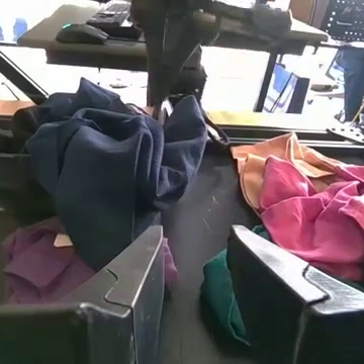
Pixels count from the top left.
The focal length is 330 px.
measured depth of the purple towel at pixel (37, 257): 291 millimeters.
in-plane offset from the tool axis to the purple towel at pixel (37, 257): Left by 128 millimeters, down by 109 millimeters.
